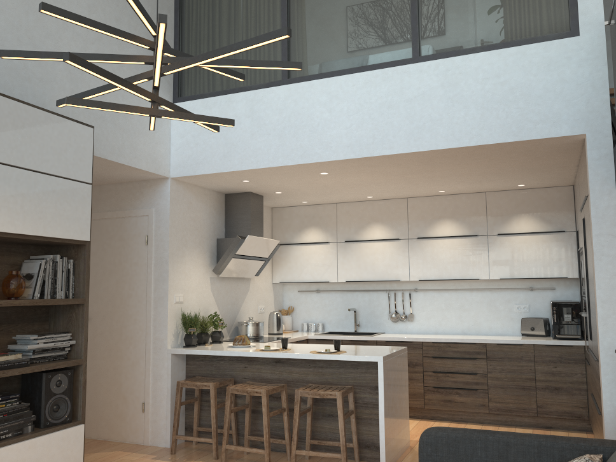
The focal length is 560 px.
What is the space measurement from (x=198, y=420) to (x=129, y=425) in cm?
65

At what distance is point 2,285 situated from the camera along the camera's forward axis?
132 inches

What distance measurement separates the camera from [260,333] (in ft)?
19.8

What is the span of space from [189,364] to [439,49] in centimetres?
347

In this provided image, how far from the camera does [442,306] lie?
6.48m

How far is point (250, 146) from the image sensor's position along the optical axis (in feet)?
16.1

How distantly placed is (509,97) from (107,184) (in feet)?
12.2

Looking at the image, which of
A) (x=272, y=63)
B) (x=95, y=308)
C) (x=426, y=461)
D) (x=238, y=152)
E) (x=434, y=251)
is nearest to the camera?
(x=272, y=63)

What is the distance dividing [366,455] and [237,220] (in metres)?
2.72

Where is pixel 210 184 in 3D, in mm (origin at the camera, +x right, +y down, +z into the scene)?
(-961, -454, 5559)

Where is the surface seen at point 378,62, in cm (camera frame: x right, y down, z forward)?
(57, -136, 456)

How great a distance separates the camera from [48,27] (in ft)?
13.1

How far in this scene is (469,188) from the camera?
19.4ft

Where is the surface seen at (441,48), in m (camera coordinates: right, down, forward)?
(1.04, -1.41, 4.36)

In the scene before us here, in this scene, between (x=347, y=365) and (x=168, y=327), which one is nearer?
(x=347, y=365)

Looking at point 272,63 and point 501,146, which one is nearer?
point 272,63

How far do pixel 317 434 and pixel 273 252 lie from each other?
231 centimetres

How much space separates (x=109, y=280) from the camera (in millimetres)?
5365

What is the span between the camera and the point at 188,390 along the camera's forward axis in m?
5.17

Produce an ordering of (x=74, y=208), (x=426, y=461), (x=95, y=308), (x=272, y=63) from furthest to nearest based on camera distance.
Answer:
(x=95, y=308), (x=74, y=208), (x=426, y=461), (x=272, y=63)

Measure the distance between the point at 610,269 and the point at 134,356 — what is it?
397 centimetres

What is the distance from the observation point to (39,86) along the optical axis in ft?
12.8

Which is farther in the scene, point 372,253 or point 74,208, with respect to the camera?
point 372,253
